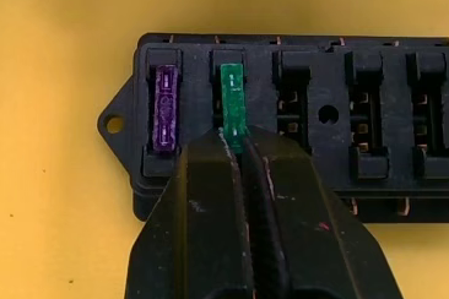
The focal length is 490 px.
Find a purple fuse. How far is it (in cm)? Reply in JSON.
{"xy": [165, 92], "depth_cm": 10.8}
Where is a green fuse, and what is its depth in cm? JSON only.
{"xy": [233, 97], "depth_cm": 10.7}
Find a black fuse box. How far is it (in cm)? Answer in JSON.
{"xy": [402, 119], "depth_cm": 11.1}
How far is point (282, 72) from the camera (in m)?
0.109
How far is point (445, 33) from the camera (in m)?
0.143
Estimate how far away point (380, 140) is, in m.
0.111
